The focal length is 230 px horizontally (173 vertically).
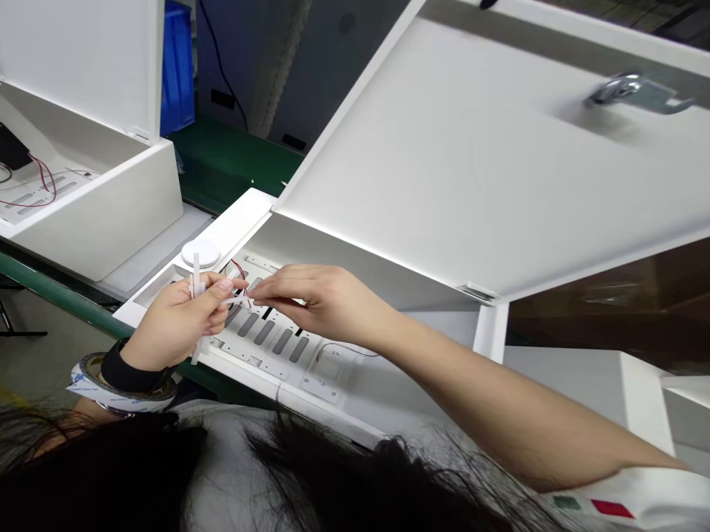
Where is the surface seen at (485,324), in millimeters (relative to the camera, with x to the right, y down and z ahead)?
(156, 104, 432)

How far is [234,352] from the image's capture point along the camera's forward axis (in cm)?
41.5

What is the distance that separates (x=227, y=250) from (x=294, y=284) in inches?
5.21

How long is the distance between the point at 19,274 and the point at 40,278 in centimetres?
4.3

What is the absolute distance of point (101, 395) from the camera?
0.110 metres

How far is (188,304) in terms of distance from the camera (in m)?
0.162

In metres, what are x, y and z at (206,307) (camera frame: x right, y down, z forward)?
(-0.116, 0.048, 0.170)

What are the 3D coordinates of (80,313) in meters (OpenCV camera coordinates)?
(-0.503, 0.130, 0.282)

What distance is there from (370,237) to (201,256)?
0.798 ft

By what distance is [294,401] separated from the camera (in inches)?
9.36

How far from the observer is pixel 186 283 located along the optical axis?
0.584 feet

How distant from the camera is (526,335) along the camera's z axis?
0.854 m

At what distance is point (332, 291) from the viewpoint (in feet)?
0.617

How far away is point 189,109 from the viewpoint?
0.565 meters

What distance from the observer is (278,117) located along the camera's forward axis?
2.653ft
